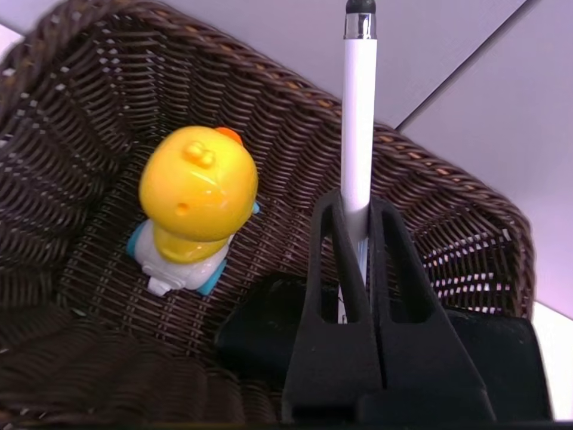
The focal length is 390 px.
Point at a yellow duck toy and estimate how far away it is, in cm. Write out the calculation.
Position in the image: (199, 174)
Edges: (140, 201), (244, 222)
Span in pixels = √((244 − 140)² + (222 − 201)²) = 106 px
Physical span ≈ 4.4 cm
Distance = focal length × physical span / span in pixels = 390 × 4.4 / 106 = 16.2 cm
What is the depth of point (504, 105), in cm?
19.3
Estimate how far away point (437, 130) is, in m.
0.23
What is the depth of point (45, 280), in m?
0.22
